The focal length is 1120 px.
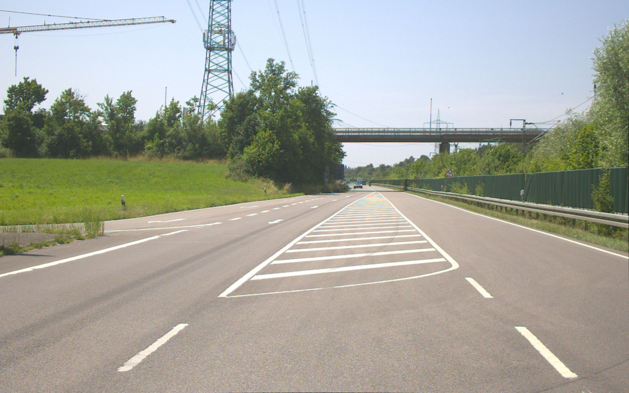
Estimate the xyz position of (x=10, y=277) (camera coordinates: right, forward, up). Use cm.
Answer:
(-465, 1733, -131)

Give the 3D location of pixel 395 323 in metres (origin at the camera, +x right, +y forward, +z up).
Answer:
(0.89, 12.09, -1.40)

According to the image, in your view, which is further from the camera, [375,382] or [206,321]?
[206,321]

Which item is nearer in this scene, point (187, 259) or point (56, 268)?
point (56, 268)

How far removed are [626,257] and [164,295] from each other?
11298 millimetres

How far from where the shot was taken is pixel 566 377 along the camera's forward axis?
879 centimetres

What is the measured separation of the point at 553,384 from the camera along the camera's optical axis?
8434 millimetres

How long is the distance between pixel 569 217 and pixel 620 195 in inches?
313

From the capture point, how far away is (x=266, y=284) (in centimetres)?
1658

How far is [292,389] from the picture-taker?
330 inches

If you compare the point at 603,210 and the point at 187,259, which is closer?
the point at 187,259

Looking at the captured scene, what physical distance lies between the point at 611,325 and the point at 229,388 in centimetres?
525

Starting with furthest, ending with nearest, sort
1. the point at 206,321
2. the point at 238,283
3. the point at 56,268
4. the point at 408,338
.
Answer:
1. the point at 56,268
2. the point at 238,283
3. the point at 206,321
4. the point at 408,338

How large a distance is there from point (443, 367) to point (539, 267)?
1136 cm

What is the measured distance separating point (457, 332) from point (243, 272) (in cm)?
784

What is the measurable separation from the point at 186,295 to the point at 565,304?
4959mm

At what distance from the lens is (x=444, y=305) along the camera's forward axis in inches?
545

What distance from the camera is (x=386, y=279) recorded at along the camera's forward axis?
17398 millimetres

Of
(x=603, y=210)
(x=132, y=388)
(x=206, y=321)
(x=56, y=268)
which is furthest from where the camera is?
(x=603, y=210)

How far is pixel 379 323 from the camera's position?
12099mm

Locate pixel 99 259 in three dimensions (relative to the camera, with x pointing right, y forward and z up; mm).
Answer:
(-4136, 21762, -1294)

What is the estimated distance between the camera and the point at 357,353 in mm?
10068

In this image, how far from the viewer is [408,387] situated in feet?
27.6
